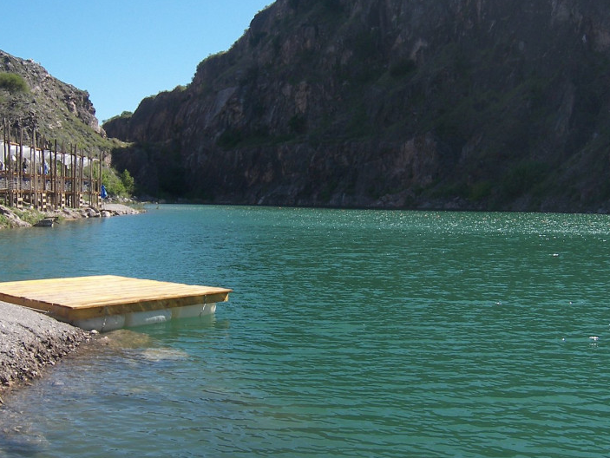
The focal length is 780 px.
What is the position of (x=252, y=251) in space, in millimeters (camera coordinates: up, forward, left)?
(-1146, 38848, 2622)

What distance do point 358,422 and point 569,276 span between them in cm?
2077

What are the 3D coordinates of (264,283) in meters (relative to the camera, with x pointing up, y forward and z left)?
(-1.83, 26.38, 1.40)

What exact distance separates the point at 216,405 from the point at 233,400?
38cm

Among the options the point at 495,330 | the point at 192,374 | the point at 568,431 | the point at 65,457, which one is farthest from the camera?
the point at 495,330

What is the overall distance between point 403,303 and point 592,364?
298 inches

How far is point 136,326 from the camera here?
17.6 metres

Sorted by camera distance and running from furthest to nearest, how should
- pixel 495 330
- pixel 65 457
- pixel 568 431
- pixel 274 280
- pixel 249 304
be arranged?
1. pixel 274 280
2. pixel 249 304
3. pixel 495 330
4. pixel 568 431
5. pixel 65 457

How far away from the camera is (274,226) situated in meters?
64.3

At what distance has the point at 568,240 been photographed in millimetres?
48208

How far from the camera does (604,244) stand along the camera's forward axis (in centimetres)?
4549

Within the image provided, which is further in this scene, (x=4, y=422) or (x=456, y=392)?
(x=456, y=392)

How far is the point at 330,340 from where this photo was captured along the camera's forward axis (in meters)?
16.6

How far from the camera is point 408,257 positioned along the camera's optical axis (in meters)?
36.3

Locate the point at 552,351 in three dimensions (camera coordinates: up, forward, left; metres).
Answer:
(-2.46, 16.08, -4.95)

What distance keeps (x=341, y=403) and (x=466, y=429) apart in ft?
6.30

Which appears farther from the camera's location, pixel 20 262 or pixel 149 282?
pixel 20 262

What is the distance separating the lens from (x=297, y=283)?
26.5m

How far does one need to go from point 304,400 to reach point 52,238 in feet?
120

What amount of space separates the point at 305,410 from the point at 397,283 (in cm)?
1551

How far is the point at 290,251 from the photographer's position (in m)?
39.0

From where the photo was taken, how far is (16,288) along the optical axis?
729 inches

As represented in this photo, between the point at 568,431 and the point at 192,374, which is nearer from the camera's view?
the point at 568,431
